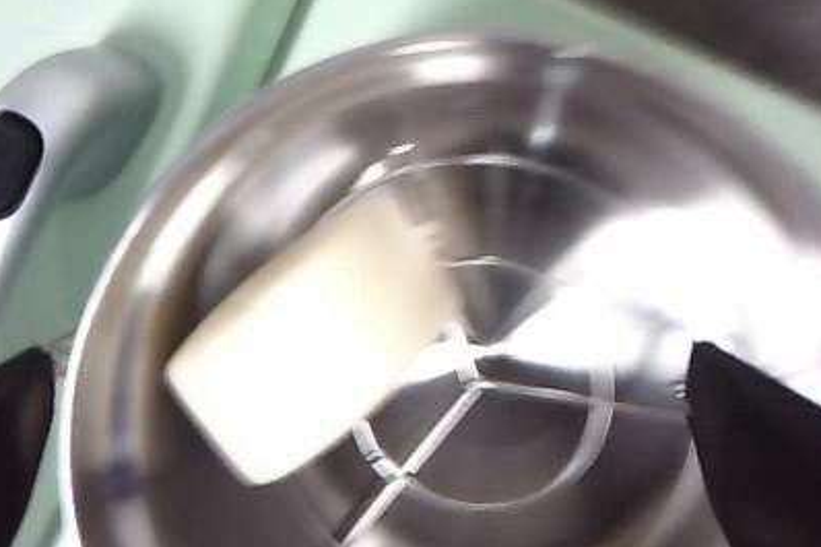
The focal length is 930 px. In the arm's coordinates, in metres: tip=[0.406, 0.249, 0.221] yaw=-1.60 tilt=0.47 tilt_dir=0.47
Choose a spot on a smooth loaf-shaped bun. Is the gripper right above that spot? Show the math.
Smooth loaf-shaped bun: at (306, 337)
Where the gripper would land: (452, 306)
Offset right in the image ~ -0.026 m
Offset up in the image ~ -0.005 m
Image right, in the arm's axes = (cos(yaw), sin(yaw)) = (cos(-1.60), sin(-1.60)) = (-0.029, -1.000)
Image up, in the arm's axes = (-sin(yaw), cos(yaw)) = (1.000, -0.029)
Move = offset right * image right + offset up * image up = -0.026 * (-0.029, -1.000) + (-0.005) * (1.000, -0.029) = (-0.004, 0.026) m
Target = tip + move = (0.406, 0.249) + (-0.004, 0.026) = (0.402, 0.275) m
Distance to move = sqrt((-0.004)**2 + 0.026**2) = 0.026 m
Lined up (within 0.02 m)? 0.026 >= 0.02, so no
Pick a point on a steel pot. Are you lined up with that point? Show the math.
Steel pot: at (807, 281)
Where the gripper would land: (452, 306)
Offset right in the image ~ 0.063 m
Offset up in the image ~ 0.010 m
Image right, in the arm's axes = (cos(yaw), sin(yaw)) = (cos(-1.60), sin(-1.60)) = (-0.029, -1.000)
Image up, in the arm's axes = (-sin(yaw), cos(yaw)) = (1.000, -0.029)
Move = offset right * image right + offset up * image up = 0.063 * (-0.029, -1.000) + 0.010 * (1.000, -0.029) = (0.008, -0.063) m
Target = tip + move = (0.406, 0.249) + (0.008, -0.063) = (0.414, 0.186) m
Distance to move = sqrt(0.008**2 + (-0.063)**2) = 0.064 m
Lined up (within 0.02 m)? 0.064 >= 0.02, so no
